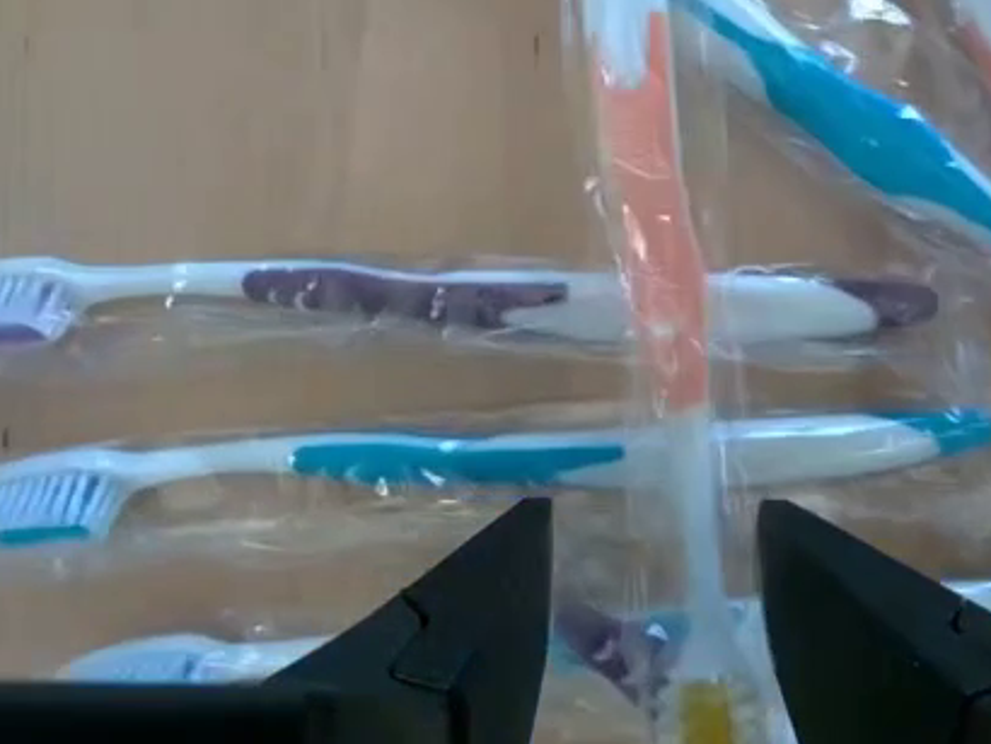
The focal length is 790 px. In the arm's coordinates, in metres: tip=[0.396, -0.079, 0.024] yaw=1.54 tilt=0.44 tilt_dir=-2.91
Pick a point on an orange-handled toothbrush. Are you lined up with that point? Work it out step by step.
Orange-handled toothbrush: at (651, 271)
Where the gripper would land: (656, 521)
Gap right in the picture ≈ -0.001 m
Gap up in the picture ≈ 0.042 m
Picture right, in the arm's axes = (cos(yaw), sin(yaw)) = (cos(1.54), sin(1.54)) = (0.031, 1.000)
Picture up, in the arm's axes = (-sin(yaw), cos(yaw)) = (-1.000, 0.031)
Move = gap right * picture right + gap up * picture up = -0.001 * (0.031, 1.000) + 0.042 * (-1.000, 0.031) = (-0.042, 0.000) m
New position = tip + move = (0.396, -0.079) + (-0.042, 0.000) = (0.354, -0.079) m
Distance to move = sqrt((-0.042)^2 + 0.000^2) = 0.042 m
Lined up (within 0.02 m)? 0.042 >= 0.02, so no
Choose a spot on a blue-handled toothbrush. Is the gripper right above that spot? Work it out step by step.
Blue-handled toothbrush: at (455, 460)
Where the gripper would land: (656, 521)
Gap right in the picture ≈ -0.034 m
Gap up in the picture ≈ 0.010 m
Picture right, in the arm's axes = (cos(yaw), sin(yaw)) = (cos(1.54), sin(1.54)) = (0.031, 1.000)
Picture up, in the arm's axes = (-sin(yaw), cos(yaw)) = (-1.000, 0.031)
Move = gap right * picture right + gap up * picture up = -0.034 * (0.031, 1.000) + 0.010 * (-1.000, 0.031) = (-0.011, -0.034) m
New position = tip + move = (0.396, -0.079) + (-0.011, -0.034) = (0.385, -0.113) m
Distance to move = sqrt((-0.011)^2 + (-0.034)^2) = 0.036 m
Lined up (within 0.02 m)? 0.036 >= 0.02, so no
